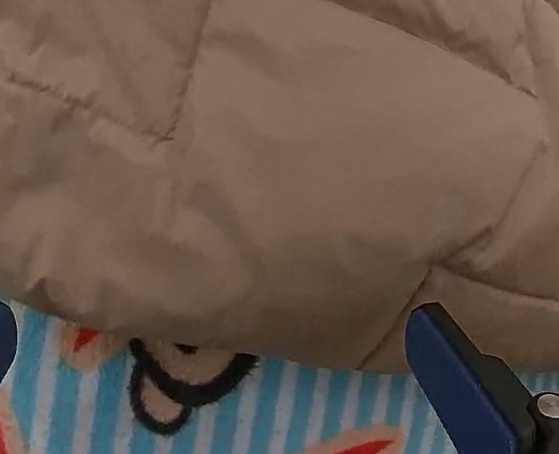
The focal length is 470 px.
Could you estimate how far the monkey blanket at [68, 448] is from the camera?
About 139 mm.
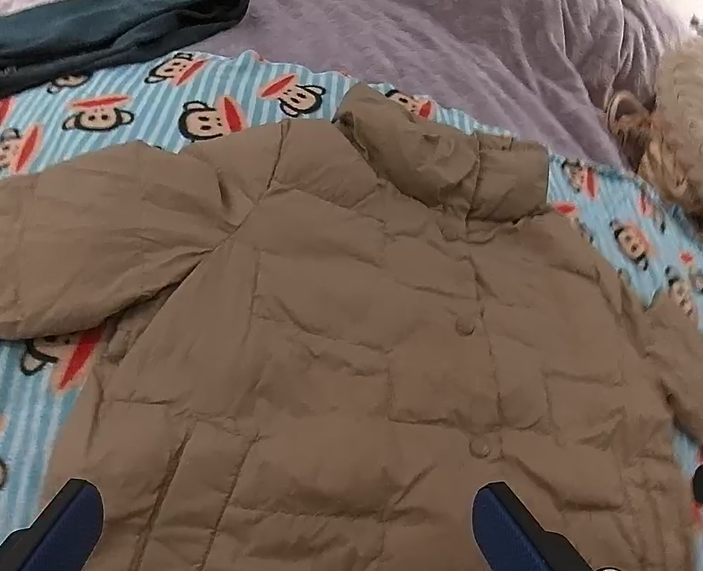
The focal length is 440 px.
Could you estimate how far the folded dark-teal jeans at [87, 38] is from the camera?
About 440 mm.
